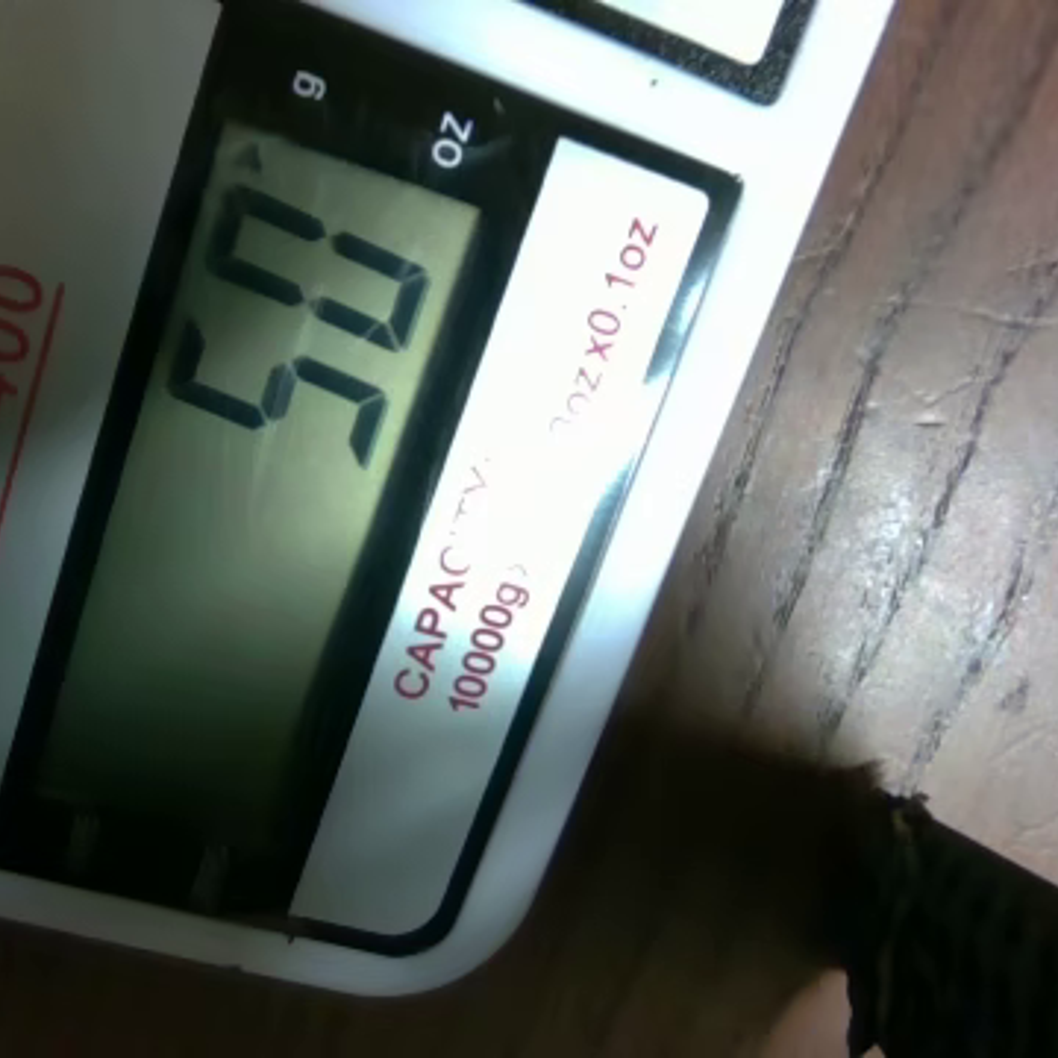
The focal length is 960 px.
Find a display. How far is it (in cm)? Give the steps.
Location: (324, 254)
Edges: (127, 809), (350, 164)
Apparent size = √((350 − 127)² + (809 − 164)²) = 682 px
Physical size ≈ 5.3 cm
Depth = focal length × physical size / apparent size = 960 × 5.3 / 682 = 7.5 cm
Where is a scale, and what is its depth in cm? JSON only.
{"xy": [104, 362], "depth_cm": 7.0}
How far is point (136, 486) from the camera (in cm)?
7.2
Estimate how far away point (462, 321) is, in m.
0.072
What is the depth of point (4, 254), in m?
0.068
